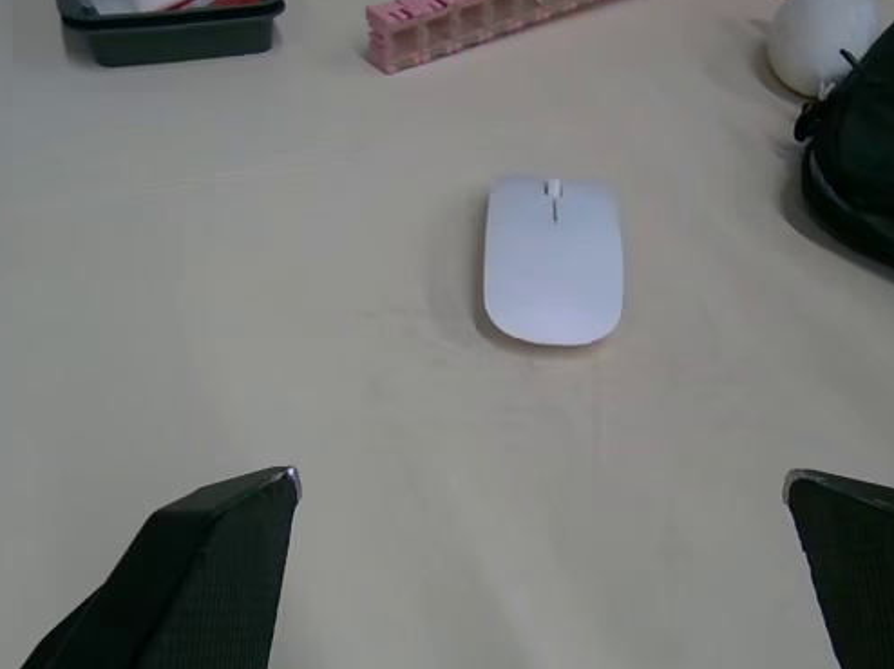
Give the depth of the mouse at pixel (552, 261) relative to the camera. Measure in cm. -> I'd say 28.5 cm.
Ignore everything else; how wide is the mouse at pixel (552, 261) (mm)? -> About 57 mm across.
